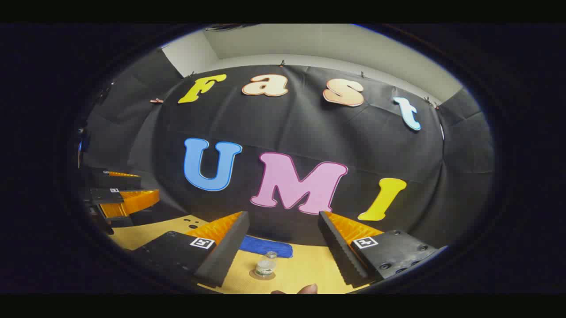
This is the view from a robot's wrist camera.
Measured in 3D, the distance from the point at (x=386, y=142) to the point at (x=275, y=101) is 0.666 metres.
The camera is separated from the point at (x=275, y=101) by 0.700 metres.
The point at (x=220, y=171) and the point at (x=298, y=165) sit about 0.386 metres from each other.
The camera's distance to the point at (x=324, y=76) comes out to 0.712 metres.
In the real scene, the point at (x=228, y=118) and the point at (x=324, y=76) are separated by 0.676 metres, point to point.
The point at (x=293, y=79) sits 0.721 metres from the camera.
